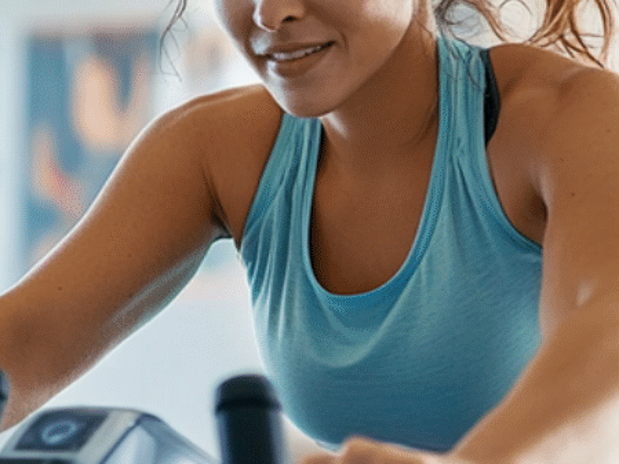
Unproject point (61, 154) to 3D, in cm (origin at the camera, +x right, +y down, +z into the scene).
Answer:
(-94, -29, 681)

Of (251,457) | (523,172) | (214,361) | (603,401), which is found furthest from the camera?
(214,361)

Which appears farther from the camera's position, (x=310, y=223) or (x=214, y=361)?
(x=214, y=361)

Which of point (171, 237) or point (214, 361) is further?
point (214, 361)

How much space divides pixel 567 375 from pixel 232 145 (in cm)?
48

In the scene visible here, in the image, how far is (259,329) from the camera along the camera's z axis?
1380mm

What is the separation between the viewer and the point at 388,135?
1.33m

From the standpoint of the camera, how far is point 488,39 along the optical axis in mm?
4993

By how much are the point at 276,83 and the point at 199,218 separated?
23cm

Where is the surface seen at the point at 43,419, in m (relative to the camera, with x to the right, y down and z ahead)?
(-0.14, 0.10, 0.92)

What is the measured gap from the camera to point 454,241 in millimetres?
1249

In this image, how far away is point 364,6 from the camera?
1.18 m

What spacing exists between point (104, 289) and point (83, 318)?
29mm

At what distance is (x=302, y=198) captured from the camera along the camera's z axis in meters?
1.34

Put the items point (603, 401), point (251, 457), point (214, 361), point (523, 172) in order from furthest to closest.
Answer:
1. point (214, 361)
2. point (523, 172)
3. point (603, 401)
4. point (251, 457)

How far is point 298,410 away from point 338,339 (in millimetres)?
82

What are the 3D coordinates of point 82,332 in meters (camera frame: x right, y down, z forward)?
(-0.17, 0.07, 1.34)

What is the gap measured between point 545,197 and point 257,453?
510 mm

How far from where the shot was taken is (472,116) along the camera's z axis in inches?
50.8

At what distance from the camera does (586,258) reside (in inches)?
43.5

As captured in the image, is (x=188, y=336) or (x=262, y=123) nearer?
(x=262, y=123)

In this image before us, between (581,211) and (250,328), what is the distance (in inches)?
206

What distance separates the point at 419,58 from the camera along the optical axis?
134 centimetres
